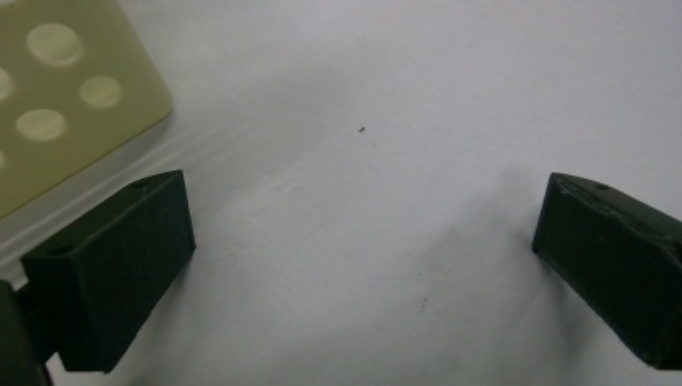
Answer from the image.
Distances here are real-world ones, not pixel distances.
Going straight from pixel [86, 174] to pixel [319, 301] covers 3 in.
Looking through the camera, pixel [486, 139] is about 4 in away.
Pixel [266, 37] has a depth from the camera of 5 in.
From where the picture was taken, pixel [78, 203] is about 4 in away.
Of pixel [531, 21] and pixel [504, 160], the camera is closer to pixel [504, 160].
